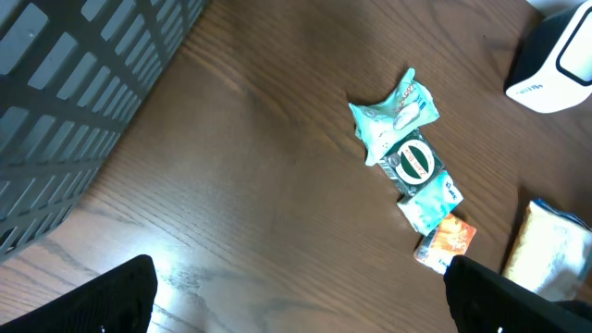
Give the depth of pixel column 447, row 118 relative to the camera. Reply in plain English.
Pixel column 447, row 118 lies at roughly 41.5 cm from the camera.

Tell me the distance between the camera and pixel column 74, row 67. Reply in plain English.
By my estimate, pixel column 74, row 67 is 16.0 cm from the camera.

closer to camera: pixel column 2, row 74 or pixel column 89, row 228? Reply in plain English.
Between pixel column 2, row 74 and pixel column 89, row 228, the one more in the foreground is pixel column 2, row 74.

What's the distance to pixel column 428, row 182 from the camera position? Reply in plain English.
Pixel column 428, row 182 appears at a camera distance of 37.8 cm.

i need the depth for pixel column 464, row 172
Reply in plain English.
Measured from the camera, pixel column 464, row 172 is 42.2 cm away.

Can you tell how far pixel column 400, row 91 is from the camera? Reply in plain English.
Seen from the camera, pixel column 400, row 91 lies at a depth of 38.8 cm.

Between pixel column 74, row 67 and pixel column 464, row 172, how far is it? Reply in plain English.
The straight-line distance between pixel column 464, row 172 and pixel column 74, row 67 is 44.6 cm.

